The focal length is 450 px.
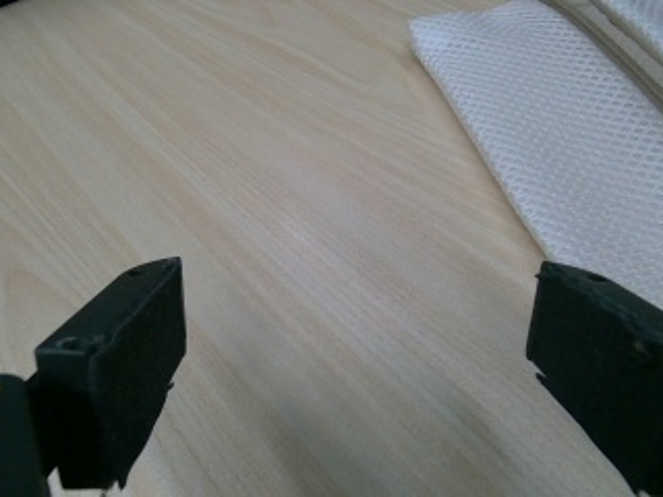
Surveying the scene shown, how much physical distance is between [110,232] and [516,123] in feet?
0.513

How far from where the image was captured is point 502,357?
12.8 cm

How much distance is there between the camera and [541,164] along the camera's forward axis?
0.160 metres

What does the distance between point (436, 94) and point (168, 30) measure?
0.496 feet

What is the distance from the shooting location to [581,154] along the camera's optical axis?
0.527 feet

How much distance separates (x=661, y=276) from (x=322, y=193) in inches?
4.27

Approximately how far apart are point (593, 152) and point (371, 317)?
99 mm

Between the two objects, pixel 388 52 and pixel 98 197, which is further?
pixel 388 52

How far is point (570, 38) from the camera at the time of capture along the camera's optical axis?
19.1 cm

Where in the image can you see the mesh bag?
(599, 156)

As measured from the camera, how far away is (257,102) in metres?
0.200

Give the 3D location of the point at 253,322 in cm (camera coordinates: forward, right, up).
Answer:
(13.9, -2.4, -2.3)

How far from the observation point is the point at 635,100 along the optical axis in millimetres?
169

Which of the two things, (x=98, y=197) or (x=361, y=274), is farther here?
(x=98, y=197)

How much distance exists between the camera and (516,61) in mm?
189

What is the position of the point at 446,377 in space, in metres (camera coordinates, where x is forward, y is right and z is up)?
(0.126, 0.032, -0.036)

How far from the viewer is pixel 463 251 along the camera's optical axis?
149 millimetres

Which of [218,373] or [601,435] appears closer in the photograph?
[601,435]
